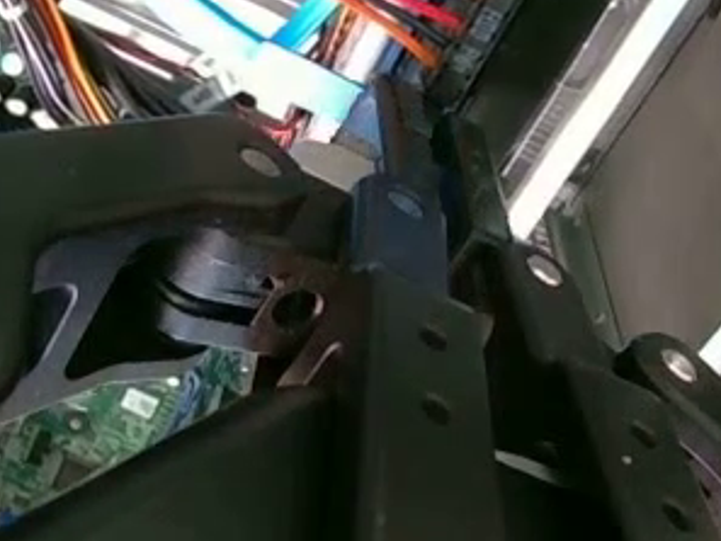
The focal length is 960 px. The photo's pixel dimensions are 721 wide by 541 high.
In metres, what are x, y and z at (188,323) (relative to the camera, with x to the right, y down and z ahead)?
(-0.020, 0.006, 0.112)

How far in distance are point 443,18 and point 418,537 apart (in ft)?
0.323

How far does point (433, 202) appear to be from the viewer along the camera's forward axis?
0.125 metres

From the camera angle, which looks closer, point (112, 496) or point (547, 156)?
point (112, 496)

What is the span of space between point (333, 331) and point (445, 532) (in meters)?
0.031

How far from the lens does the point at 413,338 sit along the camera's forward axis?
93 millimetres

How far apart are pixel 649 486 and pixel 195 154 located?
0.059 metres

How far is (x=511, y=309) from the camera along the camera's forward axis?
0.116 m

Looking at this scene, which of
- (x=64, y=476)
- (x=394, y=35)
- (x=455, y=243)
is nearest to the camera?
(x=455, y=243)

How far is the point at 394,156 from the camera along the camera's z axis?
0.449ft

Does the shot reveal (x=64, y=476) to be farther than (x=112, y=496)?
Yes

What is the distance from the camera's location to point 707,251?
231 millimetres

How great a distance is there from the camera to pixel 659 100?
0.302m

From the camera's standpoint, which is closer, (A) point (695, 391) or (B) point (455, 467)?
(B) point (455, 467)

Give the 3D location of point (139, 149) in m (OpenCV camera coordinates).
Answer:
(-0.024, -0.013, 0.104)

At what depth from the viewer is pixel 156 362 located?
0.114m

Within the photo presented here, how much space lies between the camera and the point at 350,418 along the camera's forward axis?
0.273ft

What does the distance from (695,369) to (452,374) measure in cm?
4.4

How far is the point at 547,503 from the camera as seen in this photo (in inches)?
3.60

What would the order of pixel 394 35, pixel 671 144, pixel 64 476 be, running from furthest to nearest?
1. pixel 64 476
2. pixel 671 144
3. pixel 394 35

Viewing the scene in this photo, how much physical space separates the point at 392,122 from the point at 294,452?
0.246ft

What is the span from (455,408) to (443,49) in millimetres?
81

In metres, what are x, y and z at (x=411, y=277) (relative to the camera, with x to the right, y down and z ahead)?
(0.006, 0.001, 0.108)
